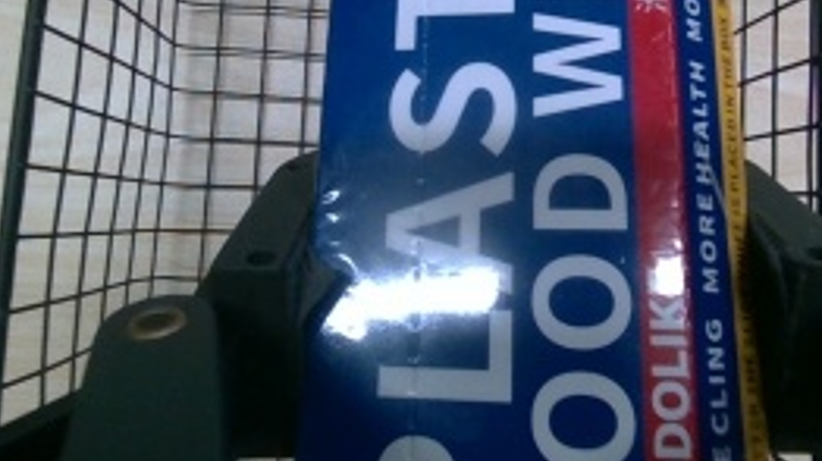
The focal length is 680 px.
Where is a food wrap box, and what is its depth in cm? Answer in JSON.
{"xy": [531, 387], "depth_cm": 7.2}
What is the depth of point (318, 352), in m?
0.075
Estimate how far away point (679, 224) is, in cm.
7.6
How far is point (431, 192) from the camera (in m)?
0.079
